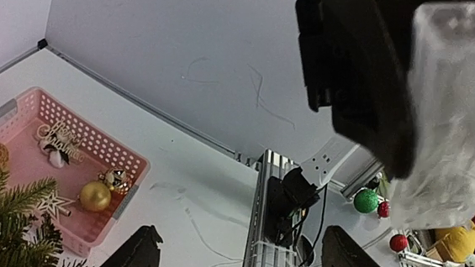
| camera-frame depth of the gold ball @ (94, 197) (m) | 0.419 |
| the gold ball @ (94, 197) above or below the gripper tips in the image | above |
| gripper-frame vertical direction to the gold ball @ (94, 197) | down |
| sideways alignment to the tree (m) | 0.142 left |
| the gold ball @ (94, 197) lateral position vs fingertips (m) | 0.252 left |
